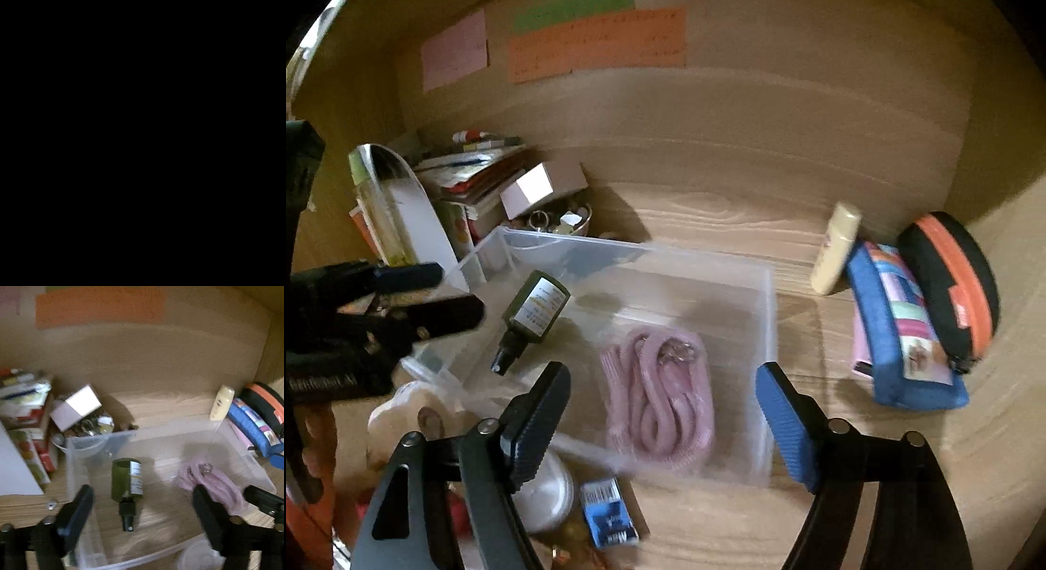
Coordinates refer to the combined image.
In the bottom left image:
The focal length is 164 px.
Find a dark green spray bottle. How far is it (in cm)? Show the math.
Pixel: (127, 483)
Opposite edges: (111, 495), (143, 495)
Size in pixels = 143 - 111 = 32 px
Physical size ≈ 4.0 cm
Depth = focal length × physical size / size in pixels = 164 × 4.0 / 32 = 20.5 cm
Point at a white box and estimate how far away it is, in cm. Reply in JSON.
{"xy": [76, 407], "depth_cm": 20.9}
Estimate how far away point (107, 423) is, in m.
0.254
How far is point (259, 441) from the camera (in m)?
0.283
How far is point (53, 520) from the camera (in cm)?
7.2
